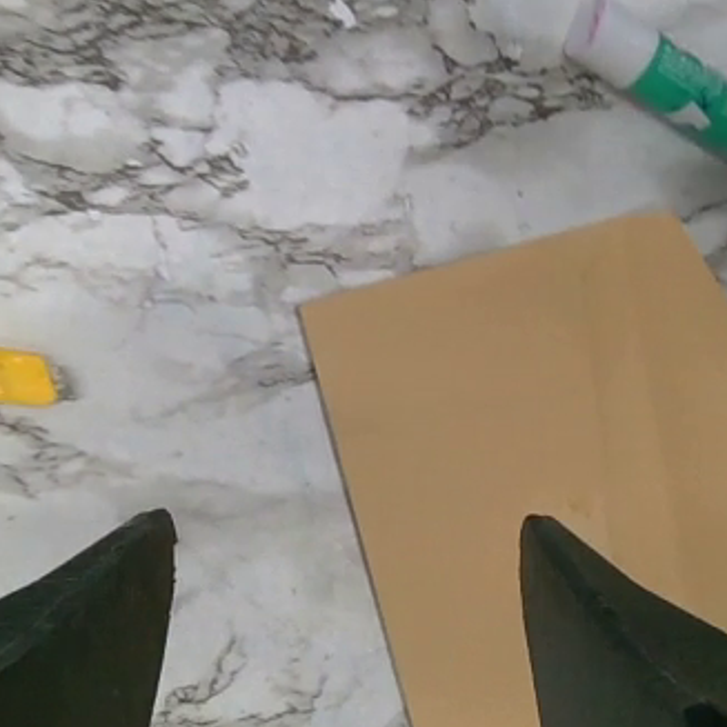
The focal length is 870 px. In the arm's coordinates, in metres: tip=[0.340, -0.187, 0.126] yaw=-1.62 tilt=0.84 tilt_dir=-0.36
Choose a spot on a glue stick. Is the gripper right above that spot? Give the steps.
Glue stick: pixel (628, 52)
Where the gripper would land: (235, 458)
Gap right in the picture ~ 0.118 m
Gap up in the picture ~ 0.123 m
Picture right, in the arm's axes = (cos(yaw), sin(yaw)) = (cos(-1.62), sin(-1.62)) = (-0.049, -0.999)
Picture up, in the arm's axes = (-sin(yaw), cos(yaw)) = (0.999, -0.049)
Move = gap right * picture right + gap up * picture up = 0.118 * (-0.049, -0.999) + 0.123 * (0.999, -0.049) = (0.117, -0.124) m
Target = tip + move = (0.340, -0.187) + (0.117, -0.124) = (0.457, -0.311) m
Distance to move = sqrt(0.117**2 + (-0.124)**2) = 0.170 m
Lined up (within 0.02 m)? 0.170 >= 0.02, so no
